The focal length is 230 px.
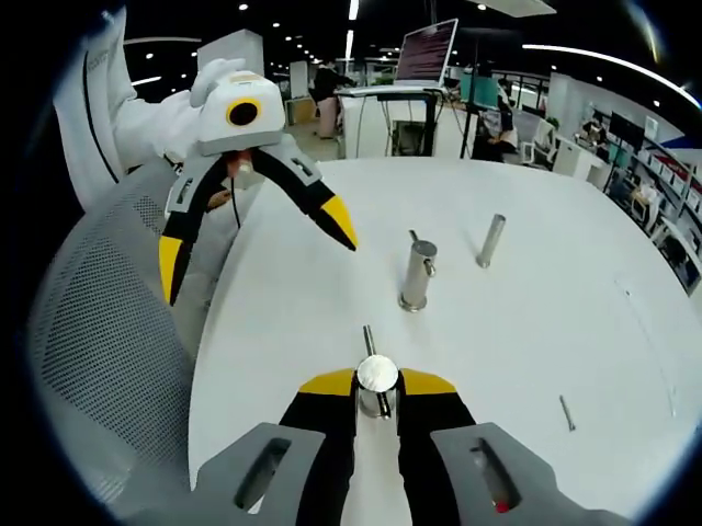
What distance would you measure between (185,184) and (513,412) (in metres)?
0.316

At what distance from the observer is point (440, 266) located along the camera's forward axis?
242mm

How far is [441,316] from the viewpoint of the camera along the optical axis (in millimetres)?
197

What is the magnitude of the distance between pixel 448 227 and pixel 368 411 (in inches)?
9.59

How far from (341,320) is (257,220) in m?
0.219

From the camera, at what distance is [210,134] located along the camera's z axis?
0.424 ft

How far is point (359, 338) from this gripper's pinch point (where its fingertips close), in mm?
60

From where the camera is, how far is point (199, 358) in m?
0.162

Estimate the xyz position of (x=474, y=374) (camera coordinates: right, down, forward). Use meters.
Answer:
(0.086, 0.084, 0.156)

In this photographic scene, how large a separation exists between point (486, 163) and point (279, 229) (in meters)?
0.531

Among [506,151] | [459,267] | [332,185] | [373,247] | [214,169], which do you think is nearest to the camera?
[214,169]

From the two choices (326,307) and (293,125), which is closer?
(326,307)

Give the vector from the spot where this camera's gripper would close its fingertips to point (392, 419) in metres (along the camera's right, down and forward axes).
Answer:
(0.015, 0.043, 0.011)

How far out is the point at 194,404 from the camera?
0.130m

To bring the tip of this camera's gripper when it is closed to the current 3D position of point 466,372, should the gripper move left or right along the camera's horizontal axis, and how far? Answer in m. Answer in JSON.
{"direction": "right", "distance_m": 0.076}

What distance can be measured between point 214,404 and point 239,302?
0.107 m

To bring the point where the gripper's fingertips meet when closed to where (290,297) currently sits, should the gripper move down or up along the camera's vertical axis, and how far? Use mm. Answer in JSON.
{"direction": "up", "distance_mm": 33}

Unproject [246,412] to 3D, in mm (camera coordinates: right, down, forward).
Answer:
(-90, 109, 134)

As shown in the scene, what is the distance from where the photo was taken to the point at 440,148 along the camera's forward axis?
1.822 metres

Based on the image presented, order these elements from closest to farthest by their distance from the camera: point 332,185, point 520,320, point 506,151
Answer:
point 520,320 < point 332,185 < point 506,151

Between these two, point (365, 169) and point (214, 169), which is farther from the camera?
point (365, 169)

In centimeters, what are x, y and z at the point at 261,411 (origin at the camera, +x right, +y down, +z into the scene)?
(-7.7, 10.7, 13.7)

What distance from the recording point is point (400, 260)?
0.250 m

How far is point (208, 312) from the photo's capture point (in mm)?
200

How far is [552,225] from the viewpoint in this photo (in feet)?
1.017

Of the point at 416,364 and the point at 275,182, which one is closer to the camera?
the point at 416,364

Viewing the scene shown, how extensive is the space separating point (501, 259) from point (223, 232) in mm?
366
